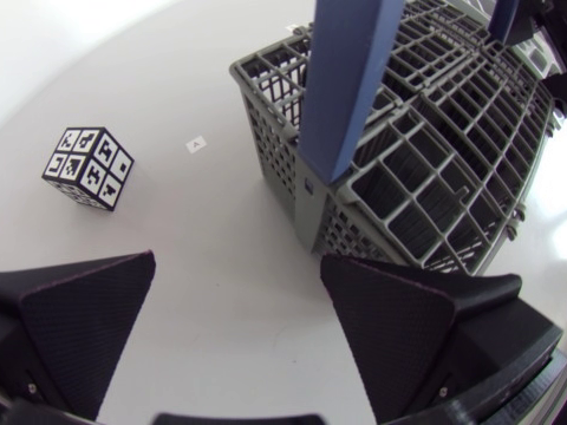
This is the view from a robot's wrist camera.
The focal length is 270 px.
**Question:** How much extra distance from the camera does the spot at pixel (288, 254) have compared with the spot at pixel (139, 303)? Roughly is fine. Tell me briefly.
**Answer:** 5 in, approximately.

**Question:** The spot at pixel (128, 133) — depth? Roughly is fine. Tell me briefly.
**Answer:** Maybe 10 in.

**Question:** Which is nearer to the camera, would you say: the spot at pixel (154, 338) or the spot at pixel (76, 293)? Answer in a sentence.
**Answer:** That's the spot at pixel (76, 293).

